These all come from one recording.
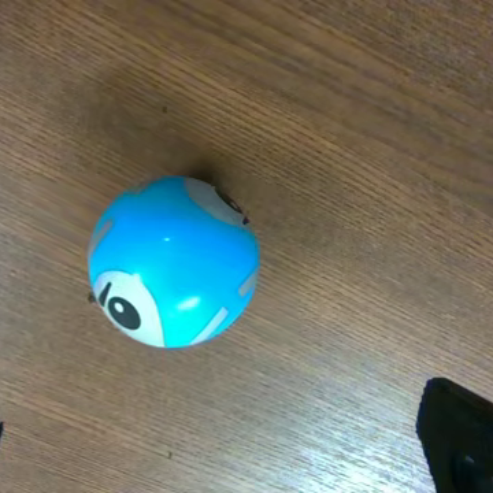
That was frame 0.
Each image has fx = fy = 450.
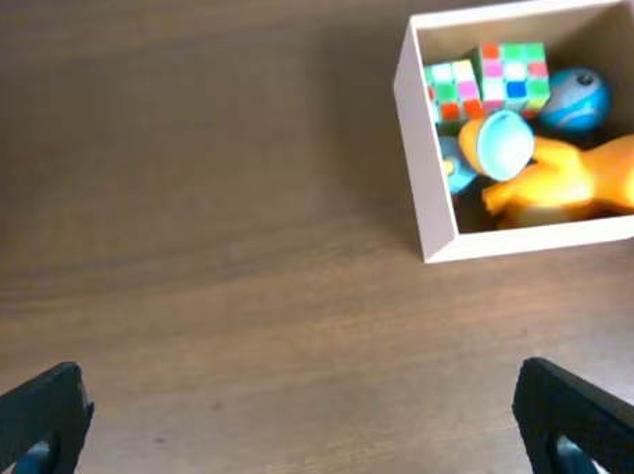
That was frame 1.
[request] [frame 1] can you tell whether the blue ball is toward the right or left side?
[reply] Right
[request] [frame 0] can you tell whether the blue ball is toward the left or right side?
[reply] Left
